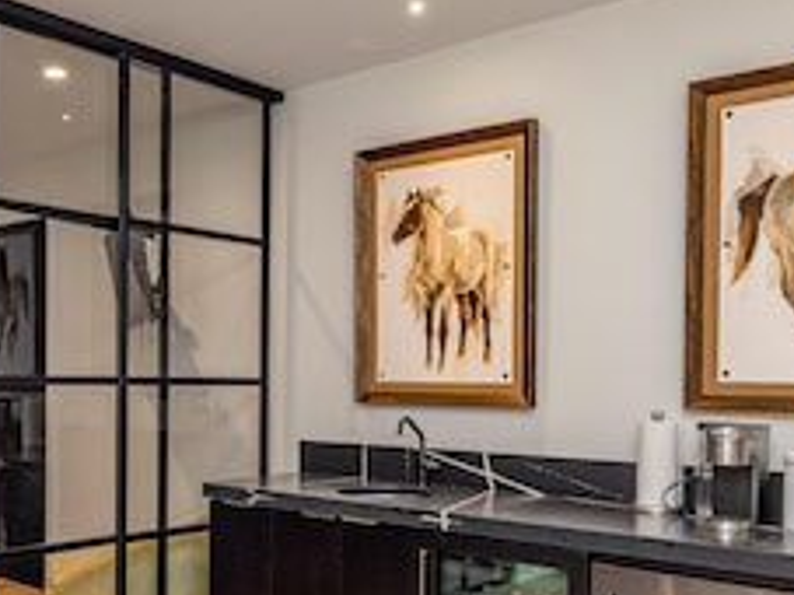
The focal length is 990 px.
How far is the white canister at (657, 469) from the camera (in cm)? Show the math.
Edges: (658, 409), (655, 516)
Real size ≈ 34.7 cm
Size in the image = √((658 − 655)² + (516 − 409)²) = 107 px
Depth = focal length × real size / size in the image = 990 × 34.7 / 107 = 321.1 cm
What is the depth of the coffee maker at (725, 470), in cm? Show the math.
Edges: (736, 421), (723, 534)
Real size ≈ 34.2 cm
Size in the image = √((736 − 723)² + (534 − 421)²) = 114 px
Depth = focal length × real size / size in the image = 990 × 34.2 / 114 = 297.0 cm
